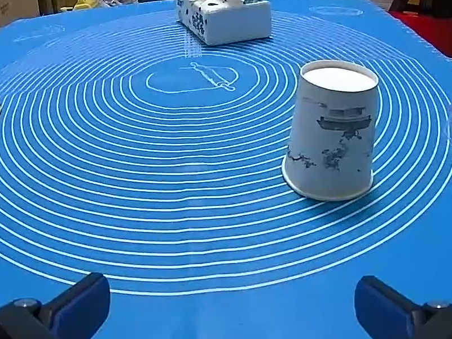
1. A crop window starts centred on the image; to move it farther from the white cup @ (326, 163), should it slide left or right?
left
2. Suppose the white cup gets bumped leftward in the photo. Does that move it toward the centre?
yes
